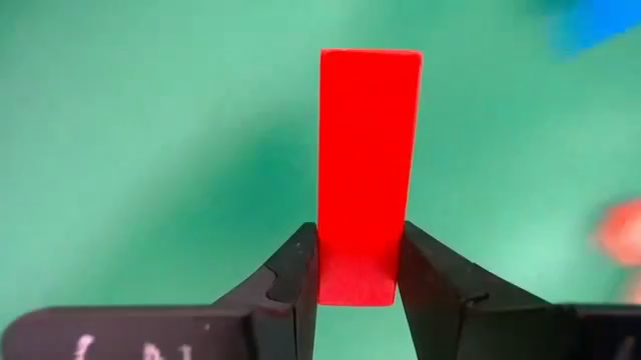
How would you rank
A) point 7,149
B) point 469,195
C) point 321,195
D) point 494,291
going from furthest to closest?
point 469,195 → point 7,149 → point 321,195 → point 494,291

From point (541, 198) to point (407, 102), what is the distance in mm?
184

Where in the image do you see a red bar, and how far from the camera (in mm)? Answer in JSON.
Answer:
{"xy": [366, 150], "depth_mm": 85}

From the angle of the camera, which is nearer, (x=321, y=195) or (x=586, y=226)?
(x=321, y=195)

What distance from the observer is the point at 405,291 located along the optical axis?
8.8 cm

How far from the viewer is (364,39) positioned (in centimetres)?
16.8

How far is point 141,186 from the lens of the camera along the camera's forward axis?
13.9 cm

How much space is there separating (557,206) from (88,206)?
0.270 m

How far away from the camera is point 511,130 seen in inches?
7.95

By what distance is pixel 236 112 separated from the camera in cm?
15.0

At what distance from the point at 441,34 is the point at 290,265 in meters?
0.168

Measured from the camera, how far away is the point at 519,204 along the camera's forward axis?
8.15 inches

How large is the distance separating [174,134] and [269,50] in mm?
59

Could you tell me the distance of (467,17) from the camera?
188 millimetres

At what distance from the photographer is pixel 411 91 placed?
0.262 feet

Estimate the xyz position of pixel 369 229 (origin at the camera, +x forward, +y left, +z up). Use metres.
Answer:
(0.092, -0.013, -0.013)

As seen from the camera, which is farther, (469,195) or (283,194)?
(469,195)

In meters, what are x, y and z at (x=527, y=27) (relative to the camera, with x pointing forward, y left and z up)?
(0.202, -0.129, 0.098)
